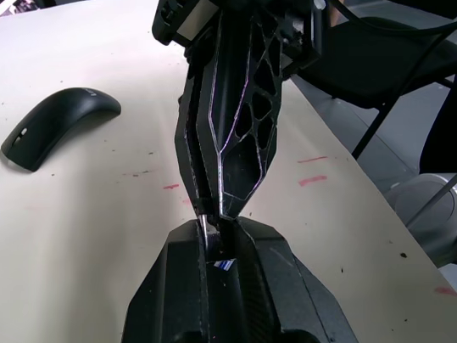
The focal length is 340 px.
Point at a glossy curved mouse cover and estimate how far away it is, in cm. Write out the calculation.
Position in the image: (58, 113)
Opposite edges: (6, 157), (102, 92)
Span in the image = √((102 - 6)² + (157 - 92)²) = 116 px
Physical span ≈ 10.4 cm
Distance = focal length × physical span / span in the image = 340 × 10.4 / 116 = 30.5 cm
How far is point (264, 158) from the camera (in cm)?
11.3
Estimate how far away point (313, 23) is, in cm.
13.5
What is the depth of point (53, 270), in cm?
20.6
